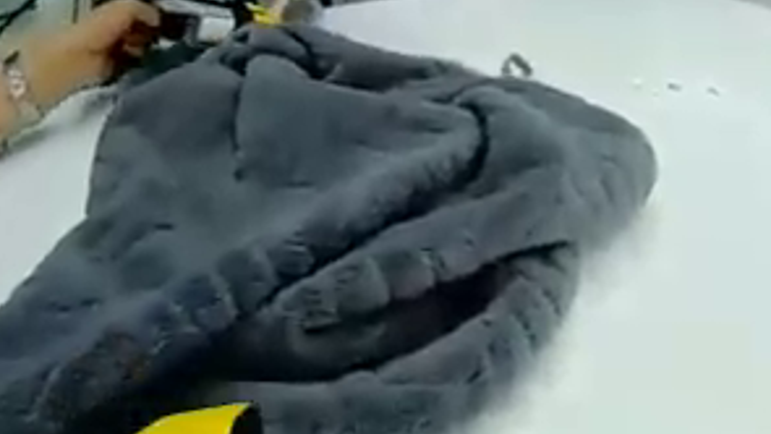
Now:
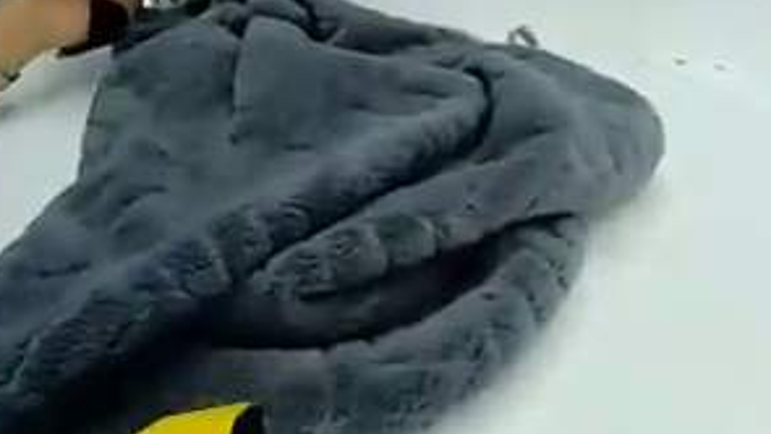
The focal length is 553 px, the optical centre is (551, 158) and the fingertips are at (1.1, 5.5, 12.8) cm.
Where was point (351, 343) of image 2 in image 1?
[355, 373]
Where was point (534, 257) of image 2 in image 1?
[529, 286]
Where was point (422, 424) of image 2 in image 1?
out of view
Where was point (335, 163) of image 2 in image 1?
[336, 200]
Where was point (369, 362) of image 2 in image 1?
[372, 385]
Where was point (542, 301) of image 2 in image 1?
[537, 329]
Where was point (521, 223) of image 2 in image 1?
[516, 253]
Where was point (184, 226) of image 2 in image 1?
[192, 262]
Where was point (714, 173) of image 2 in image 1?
[708, 196]
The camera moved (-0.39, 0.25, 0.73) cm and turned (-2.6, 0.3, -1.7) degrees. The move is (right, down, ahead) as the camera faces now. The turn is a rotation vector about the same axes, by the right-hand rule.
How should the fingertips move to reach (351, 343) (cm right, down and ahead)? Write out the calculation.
Match in image 1: (355, 373)
Lens distortion: too large to triangulate
Depth by eye ~ 14.4 cm
Right of the camera ~ -5.7 cm
Down from the camera ~ 5.2 cm
Offset = (right, down, depth) - fingertips = (-5.7, 5.2, 14.4) - (1.1, 5.5, 12.8) = (-6.8, -0.3, 1.6) cm
Between the fingers? no
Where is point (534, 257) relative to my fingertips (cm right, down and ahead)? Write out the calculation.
Match in image 1: (529, 286)
Lens distortion: small
With the camera's turn undone = (529, 286) rotated by (2.6, -0.3, 1.7) degrees = (523, 259)
Parallax in x = 523 - 534 = -11 px
Pixels from centre = 523 - 551 = -28 px
Depth = (focal length * move right - pixels from centre * move ahead) / parallax = (553 * (-0.39) - (-28) * 0.73) / (-11) = (-215.67 - (-20.44)) / (-11) = -195.23 / (-11) = 17.7 cm
Right of the camera = (x - centre x) * depth / focal length = (534 - 551) * 17.7 / 553 = -0.5 cm
Down from the camera = (y - centre y) * depth / focal length = (257 - 158) * 17.7 / 553 = 3.2 cm
Offset = (right, down, depth) - fingertips = (-0.5, 3.2, 17.7) - (1.1, 5.5, 12.8) = (-1.6, -2.3, 4.9) cm
Between the fingers? no
